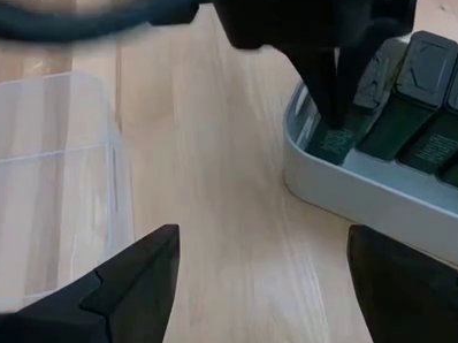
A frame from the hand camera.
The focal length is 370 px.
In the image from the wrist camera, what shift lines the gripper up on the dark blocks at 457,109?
Right 0.126 meters / up 0.014 meters
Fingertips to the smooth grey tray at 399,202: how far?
Approximately 0.140 meters
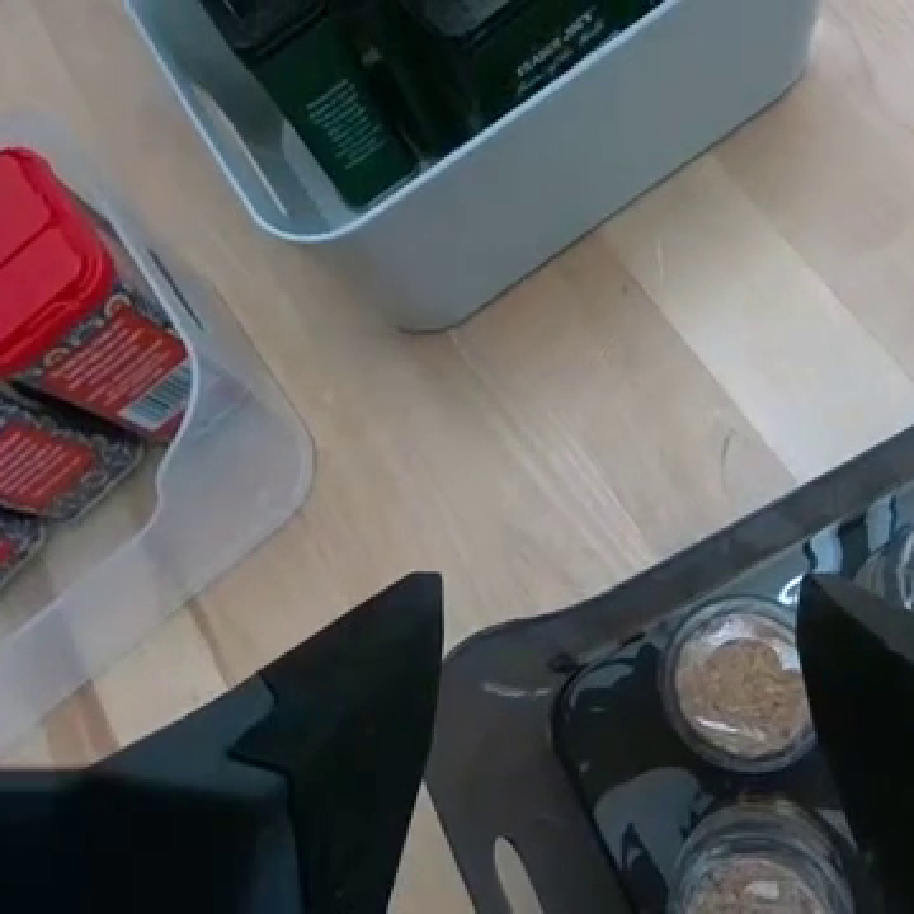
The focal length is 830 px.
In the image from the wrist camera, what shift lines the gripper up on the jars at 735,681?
Right 0.036 meters / down 0.065 meters
